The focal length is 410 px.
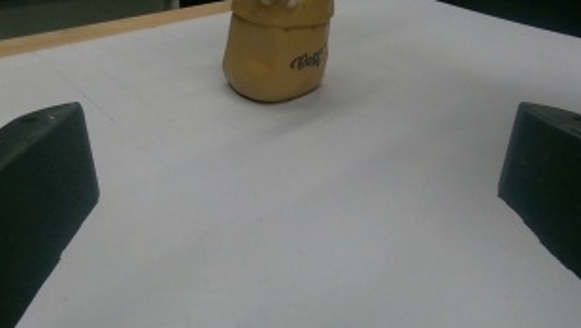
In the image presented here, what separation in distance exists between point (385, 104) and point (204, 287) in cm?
21.5

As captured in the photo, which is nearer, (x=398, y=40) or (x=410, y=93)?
(x=410, y=93)

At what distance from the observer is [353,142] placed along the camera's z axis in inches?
11.10

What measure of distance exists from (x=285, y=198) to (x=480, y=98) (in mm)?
220

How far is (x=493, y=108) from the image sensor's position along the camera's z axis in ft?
1.124

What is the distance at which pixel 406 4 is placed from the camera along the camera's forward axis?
58.4 cm

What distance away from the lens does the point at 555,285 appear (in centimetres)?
19.8

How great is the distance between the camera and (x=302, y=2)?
27.8 cm

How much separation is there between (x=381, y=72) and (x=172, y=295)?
0.284 metres

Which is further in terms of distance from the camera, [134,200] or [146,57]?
[146,57]

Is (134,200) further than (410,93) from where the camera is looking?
No

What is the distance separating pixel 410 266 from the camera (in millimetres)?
199

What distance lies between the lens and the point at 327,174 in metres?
0.250

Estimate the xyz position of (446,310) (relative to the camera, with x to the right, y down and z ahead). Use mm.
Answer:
(67, 63, 182)

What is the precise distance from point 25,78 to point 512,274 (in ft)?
1.181

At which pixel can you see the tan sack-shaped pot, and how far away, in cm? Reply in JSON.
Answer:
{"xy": [278, 38], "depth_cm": 28.4}

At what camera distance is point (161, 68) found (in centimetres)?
35.1

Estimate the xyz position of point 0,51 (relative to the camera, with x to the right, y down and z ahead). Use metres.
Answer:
(-0.263, -0.102, 0.357)
